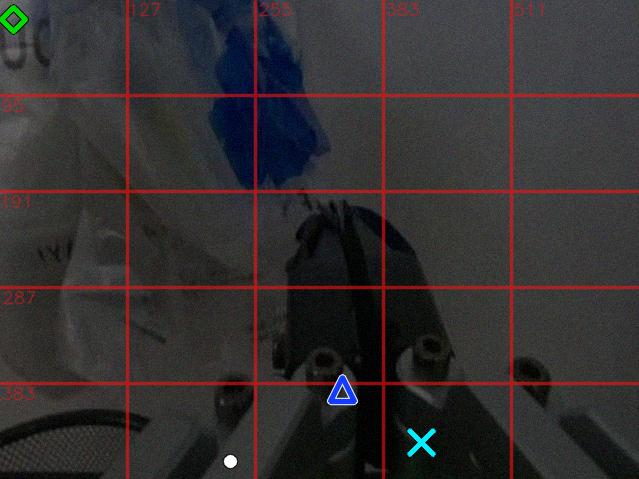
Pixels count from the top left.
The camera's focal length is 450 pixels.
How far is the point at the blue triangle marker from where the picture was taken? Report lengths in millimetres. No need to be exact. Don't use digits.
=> eighty-six millimetres
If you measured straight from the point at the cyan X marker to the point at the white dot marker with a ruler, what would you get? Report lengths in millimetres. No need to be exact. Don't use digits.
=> forty-one millimetres
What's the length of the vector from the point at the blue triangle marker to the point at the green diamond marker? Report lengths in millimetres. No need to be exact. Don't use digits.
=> three hundred ninety-eight millimetres
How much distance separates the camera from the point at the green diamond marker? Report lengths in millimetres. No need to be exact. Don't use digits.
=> three hundred fifty millimetres
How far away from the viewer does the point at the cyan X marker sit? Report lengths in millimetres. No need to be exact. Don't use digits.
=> eighty-nine millimetres
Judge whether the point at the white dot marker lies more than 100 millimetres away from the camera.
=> no
